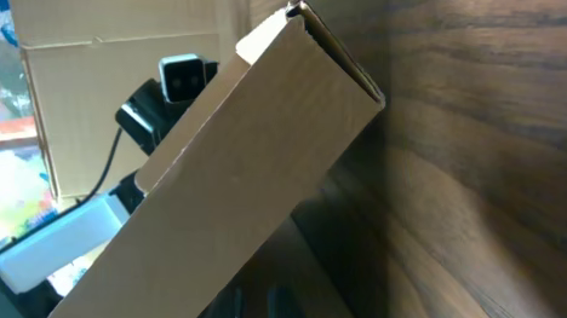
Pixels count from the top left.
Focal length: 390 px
Find the depth of the spot at 351,88.
11.3 cm
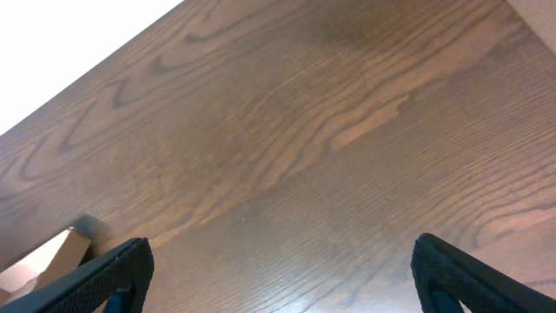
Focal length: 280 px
Find the depth of the spot at 29,197.
51.9 cm
